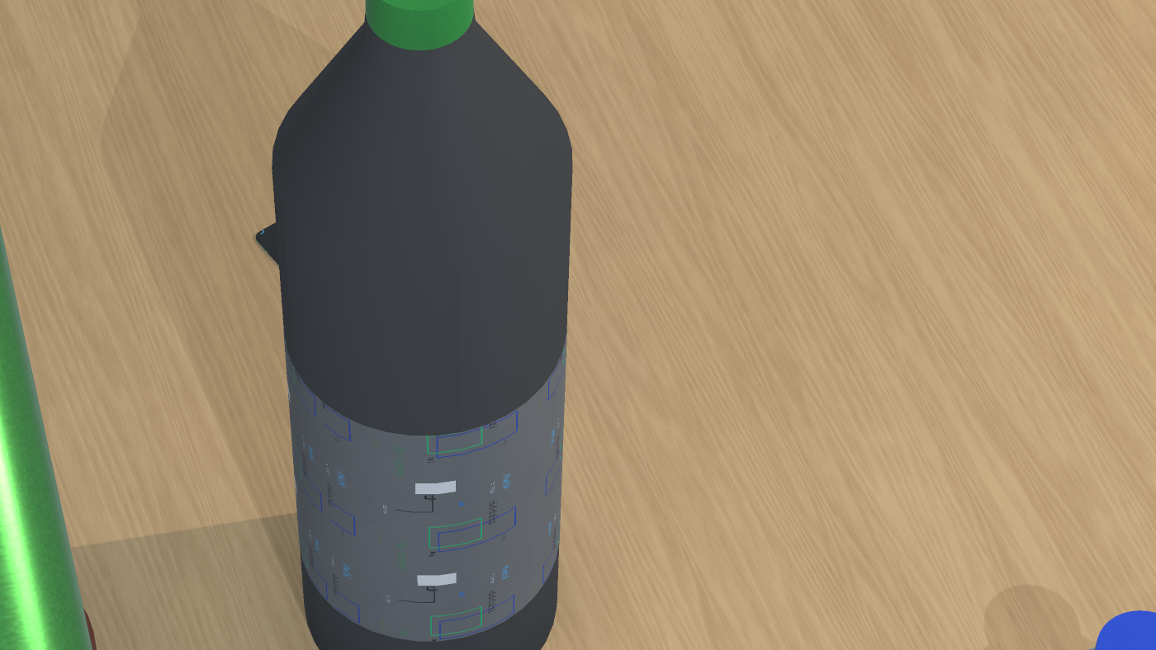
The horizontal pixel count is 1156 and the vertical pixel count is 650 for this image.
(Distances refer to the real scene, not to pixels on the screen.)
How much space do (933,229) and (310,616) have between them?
0.294 m

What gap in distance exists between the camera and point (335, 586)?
108.8 centimetres

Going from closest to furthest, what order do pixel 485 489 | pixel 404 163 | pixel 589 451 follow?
1. pixel 404 163
2. pixel 485 489
3. pixel 589 451

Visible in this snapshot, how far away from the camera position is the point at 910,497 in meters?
1.182

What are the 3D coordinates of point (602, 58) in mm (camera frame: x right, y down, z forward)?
(10, -106, 1310)

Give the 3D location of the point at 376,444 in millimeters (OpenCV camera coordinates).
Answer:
(-62, 36, 1009)

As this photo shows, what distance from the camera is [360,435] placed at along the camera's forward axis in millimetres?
1009

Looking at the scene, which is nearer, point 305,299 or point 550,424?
point 305,299

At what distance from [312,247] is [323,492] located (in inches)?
4.88

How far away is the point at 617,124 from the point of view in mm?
1289

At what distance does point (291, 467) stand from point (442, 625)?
0.406ft

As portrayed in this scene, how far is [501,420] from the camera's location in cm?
100.8

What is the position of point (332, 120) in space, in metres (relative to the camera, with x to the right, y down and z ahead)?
(-0.069, -0.058, 0.936)

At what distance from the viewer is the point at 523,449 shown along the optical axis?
3.377ft

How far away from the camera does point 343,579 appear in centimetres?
108.0

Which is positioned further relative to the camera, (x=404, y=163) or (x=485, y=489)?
(x=485, y=489)

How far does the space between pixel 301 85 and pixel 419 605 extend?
294 mm

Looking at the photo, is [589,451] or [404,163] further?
[589,451]

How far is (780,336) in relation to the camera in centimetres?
122.6

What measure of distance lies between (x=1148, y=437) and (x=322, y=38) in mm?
363

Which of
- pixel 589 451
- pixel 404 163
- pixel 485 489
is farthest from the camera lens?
pixel 589 451

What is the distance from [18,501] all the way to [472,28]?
39.0 centimetres

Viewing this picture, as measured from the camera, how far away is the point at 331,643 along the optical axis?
3.679ft
